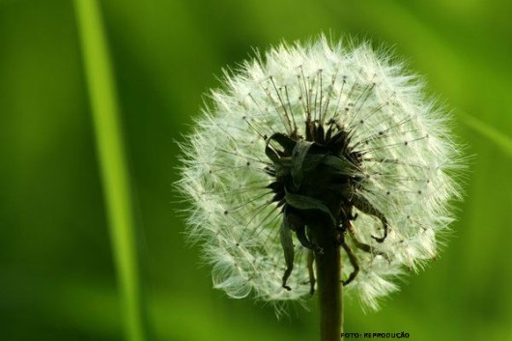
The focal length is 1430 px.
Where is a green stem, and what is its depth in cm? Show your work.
Location: (329, 294)
Edge pixels: (328, 247), (331, 340)
Apparent size = √((331 − 328)² + (340 − 247)²) = 93 px
Actual size ≈ 1.3 cm
Depth = focal length × actual size / apparent size = 1430 × 1.3 / 93 = 20.0 cm
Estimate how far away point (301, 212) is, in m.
0.204
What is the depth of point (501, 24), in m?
0.285
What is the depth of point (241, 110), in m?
0.231
